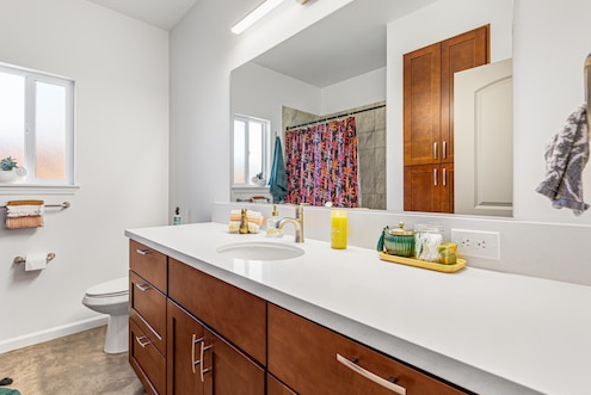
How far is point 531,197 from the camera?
93 cm

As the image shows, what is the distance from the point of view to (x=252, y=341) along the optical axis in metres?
0.80

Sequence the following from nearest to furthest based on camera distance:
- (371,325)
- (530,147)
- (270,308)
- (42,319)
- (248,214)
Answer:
(371,325) → (270,308) → (530,147) → (248,214) → (42,319)

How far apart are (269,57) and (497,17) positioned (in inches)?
43.2

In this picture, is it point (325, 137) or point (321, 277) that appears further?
point (325, 137)

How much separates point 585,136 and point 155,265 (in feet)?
4.74

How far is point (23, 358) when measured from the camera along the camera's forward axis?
1.87 m

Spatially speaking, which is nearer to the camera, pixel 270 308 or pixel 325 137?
pixel 270 308

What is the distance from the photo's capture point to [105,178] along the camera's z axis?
7.88ft

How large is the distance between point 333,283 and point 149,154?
2461mm

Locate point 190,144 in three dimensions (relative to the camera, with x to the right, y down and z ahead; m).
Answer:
(-0.90, -0.44, 2.47)

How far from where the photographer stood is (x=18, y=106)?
207cm

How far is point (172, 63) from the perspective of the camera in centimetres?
274

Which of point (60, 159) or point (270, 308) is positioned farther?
point (60, 159)

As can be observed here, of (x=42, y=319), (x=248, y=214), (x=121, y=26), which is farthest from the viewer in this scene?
(x=121, y=26)

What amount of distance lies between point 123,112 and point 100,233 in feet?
3.43

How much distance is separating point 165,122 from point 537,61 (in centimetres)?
270

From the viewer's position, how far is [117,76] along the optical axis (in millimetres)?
2459

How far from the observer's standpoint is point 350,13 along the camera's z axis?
1.32 m

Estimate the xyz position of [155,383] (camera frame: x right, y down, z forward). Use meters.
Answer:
(-0.66, 0.87, 1.36)

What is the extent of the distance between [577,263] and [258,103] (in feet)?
5.14

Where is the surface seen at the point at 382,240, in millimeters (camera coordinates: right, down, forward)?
(307, 155, 1113)

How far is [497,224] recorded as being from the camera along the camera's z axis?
95 cm
